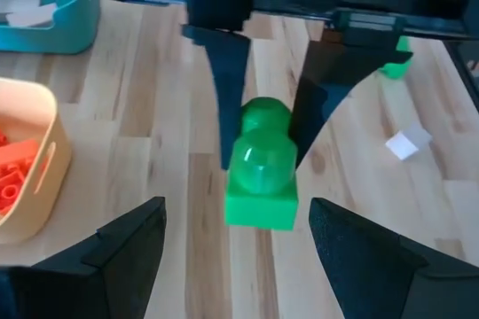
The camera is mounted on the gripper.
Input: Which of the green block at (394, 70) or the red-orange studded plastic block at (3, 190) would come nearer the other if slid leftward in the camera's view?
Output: The green block.
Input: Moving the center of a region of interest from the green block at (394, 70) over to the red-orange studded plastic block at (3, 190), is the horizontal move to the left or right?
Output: Left.
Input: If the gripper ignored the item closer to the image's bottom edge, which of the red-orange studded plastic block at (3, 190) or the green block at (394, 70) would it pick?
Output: The green block.
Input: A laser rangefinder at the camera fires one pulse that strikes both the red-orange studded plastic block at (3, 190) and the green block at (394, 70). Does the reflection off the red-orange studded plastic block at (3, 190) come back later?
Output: No.
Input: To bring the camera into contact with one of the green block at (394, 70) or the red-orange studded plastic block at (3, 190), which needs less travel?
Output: The red-orange studded plastic block.
